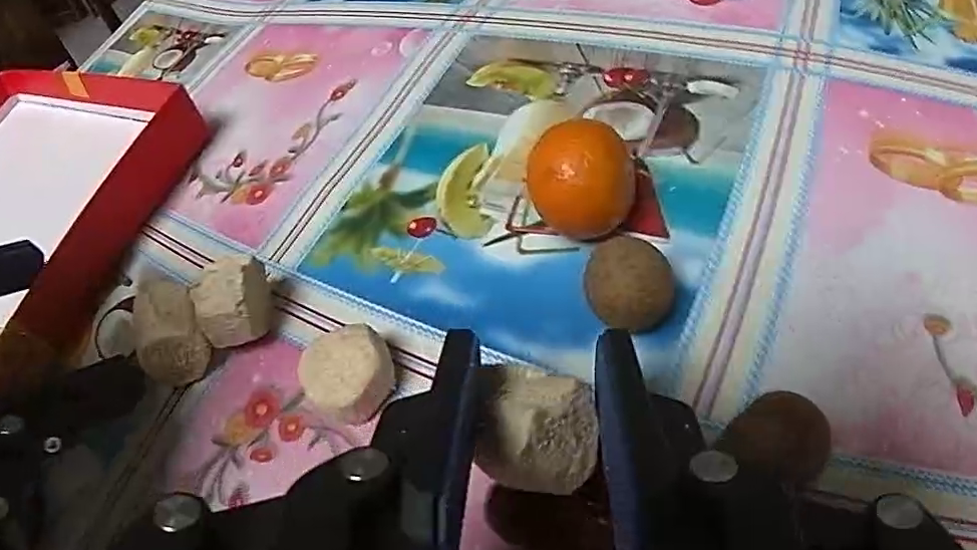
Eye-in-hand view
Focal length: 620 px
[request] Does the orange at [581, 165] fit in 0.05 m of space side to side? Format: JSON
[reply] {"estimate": true}
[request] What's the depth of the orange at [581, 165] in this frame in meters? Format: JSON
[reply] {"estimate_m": 0.157}
